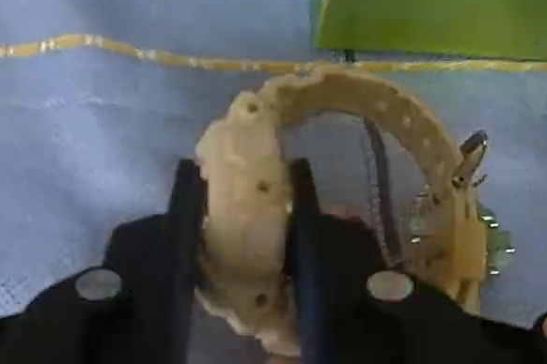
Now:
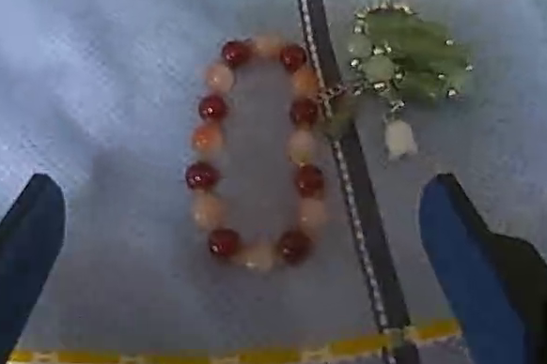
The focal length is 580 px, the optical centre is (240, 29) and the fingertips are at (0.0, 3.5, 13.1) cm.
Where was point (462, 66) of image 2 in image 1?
[504, 249]
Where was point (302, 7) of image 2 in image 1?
[371, 181]
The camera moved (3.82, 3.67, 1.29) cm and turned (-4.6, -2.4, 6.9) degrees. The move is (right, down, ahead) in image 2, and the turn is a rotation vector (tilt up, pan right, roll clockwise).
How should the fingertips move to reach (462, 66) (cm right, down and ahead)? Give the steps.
Same point in image 1: (504, 249)
Lens distortion: too large to triangulate
Estimated depth ≈ 15.6 cm
Right of the camera ≈ 6.3 cm
Down from the camera ≈ 1.0 cm
From the fingertips = (right, down, depth) - fingertips = (6.3, 1.0, 15.6) - (0.0, 3.5, 13.1) = (6.3, -2.5, 2.5) cm
Is that point where the fingertips would close? no
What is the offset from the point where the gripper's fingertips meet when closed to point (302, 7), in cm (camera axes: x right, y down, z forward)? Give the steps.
Same point in image 1: (371, 181)
Lens distortion: small
With the camera's turn undone = (371, 181) rotated by (4.6, 2.4, -6.9) degrees = (409, 116)
Disparity in y = 116 - 7 = 109 px
Pixels from centre = 116 - 29 = 87 px
Depth = (focal length × move down - pixels from centre × move ahead) / disparity = (580 × 3.67 - 87 × 1.29) / 109 = (2128.6 - 112.23) / 109 = 2016.37 / 109 = 18.5 cm
Right of the camera = (x - centre x) × depth / focal length = (302 - 240) × 18.5 / 580 = 2.0 cm
Down from the camera = (y - centre y) × depth / focal length = (7 - 29) × 18.5 / 580 = -0.7 cm
From the fingertips = (right, down, depth) - fingertips = (2.0, -0.7, 18.5) - (0.0, 3.5, 13.1) = (2.0, -4.2, 5.4) cm
Is that point where the fingertips would close? no
